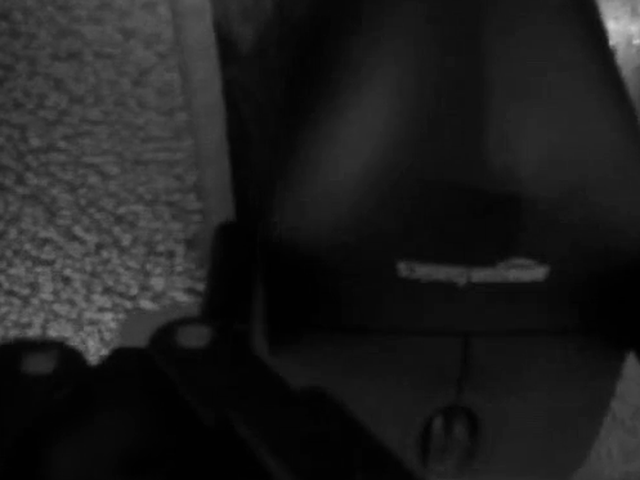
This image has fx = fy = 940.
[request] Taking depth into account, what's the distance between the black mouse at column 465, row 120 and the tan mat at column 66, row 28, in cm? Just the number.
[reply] 6.4
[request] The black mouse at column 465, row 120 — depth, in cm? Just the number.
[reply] 13.6
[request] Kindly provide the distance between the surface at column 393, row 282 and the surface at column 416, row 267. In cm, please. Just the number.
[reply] 0.4
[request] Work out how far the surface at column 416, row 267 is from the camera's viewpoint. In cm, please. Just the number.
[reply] 14.2
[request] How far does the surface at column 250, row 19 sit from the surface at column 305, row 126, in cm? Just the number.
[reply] 2.4
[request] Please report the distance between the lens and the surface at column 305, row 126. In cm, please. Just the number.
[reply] 14.3
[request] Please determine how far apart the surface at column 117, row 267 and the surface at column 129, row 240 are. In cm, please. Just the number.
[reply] 0.5
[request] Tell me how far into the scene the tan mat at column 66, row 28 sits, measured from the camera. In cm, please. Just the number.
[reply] 14.6
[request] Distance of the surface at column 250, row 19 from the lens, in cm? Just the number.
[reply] 15.4
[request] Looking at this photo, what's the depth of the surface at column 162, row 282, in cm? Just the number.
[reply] 16.4
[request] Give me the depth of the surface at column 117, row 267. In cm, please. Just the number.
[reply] 16.2
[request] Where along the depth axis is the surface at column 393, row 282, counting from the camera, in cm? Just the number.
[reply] 14.3
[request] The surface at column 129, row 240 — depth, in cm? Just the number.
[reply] 16.1
